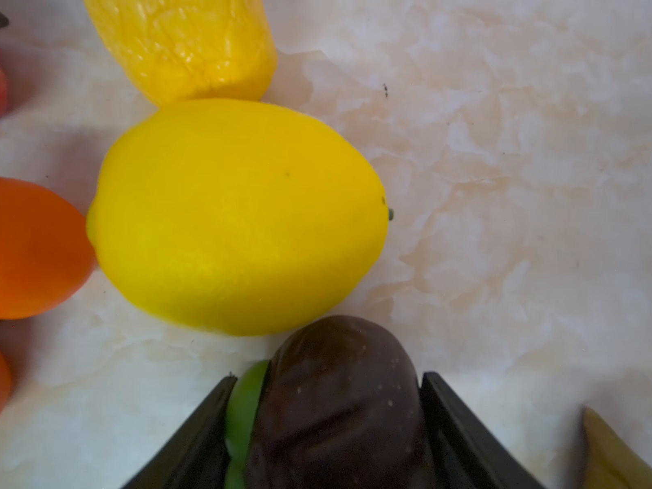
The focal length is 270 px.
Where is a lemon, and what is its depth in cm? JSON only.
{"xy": [239, 214], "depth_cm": 6.3}
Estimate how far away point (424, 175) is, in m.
0.13
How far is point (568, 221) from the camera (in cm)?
13.2
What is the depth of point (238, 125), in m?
0.07
